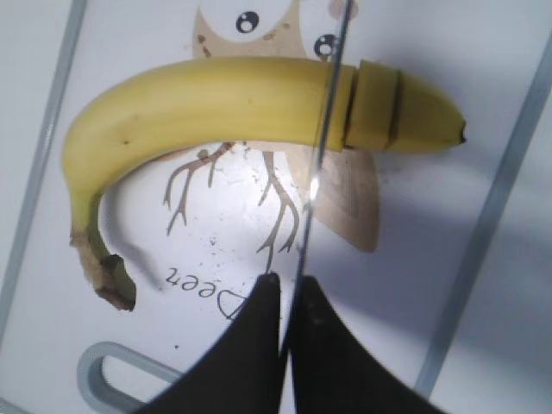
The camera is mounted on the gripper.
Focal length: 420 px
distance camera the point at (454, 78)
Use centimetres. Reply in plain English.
The point at (454, 78) is at a depth of 18.3 centimetres.
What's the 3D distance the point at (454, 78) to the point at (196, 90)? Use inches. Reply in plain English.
The distance of the point at (454, 78) from the point at (196, 90) is about 4.3 inches.
